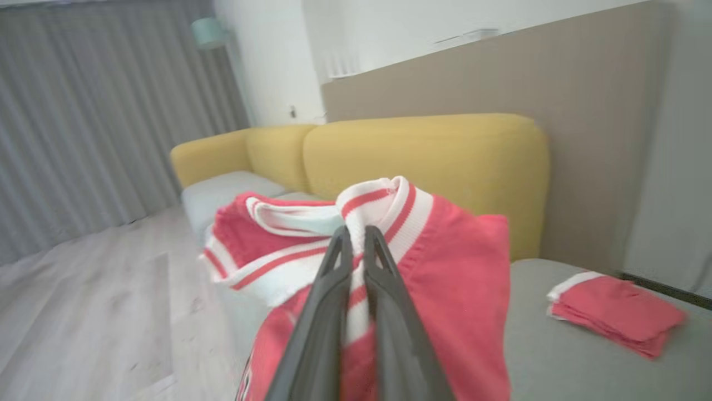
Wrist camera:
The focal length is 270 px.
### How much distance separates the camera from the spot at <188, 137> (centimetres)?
About 296.5 centimetres from the camera.

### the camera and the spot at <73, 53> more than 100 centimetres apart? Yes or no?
Yes.

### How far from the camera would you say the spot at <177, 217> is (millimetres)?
Around 2616 millimetres.

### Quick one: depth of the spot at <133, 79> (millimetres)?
I'd estimate 2589 millimetres.

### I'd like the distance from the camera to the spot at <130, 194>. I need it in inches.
About 109.0 inches from the camera.

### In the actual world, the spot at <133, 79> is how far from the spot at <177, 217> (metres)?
Just about 1.434 metres.

